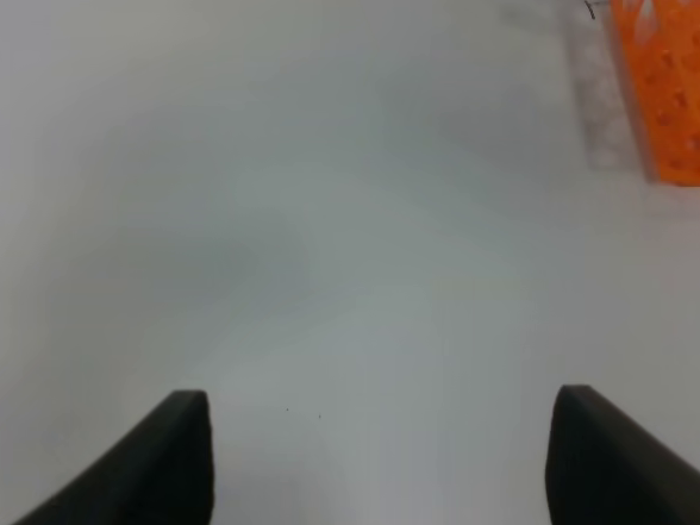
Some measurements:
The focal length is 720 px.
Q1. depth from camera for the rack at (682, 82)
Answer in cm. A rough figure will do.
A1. 43 centimetres

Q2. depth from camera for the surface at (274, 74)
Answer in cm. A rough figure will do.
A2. 50 centimetres

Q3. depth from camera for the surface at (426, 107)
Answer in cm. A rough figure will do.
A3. 49 centimetres

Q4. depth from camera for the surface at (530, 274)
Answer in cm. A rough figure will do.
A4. 42 centimetres

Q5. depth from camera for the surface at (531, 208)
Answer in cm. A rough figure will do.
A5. 45 centimetres

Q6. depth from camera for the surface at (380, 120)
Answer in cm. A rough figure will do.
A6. 48 centimetres

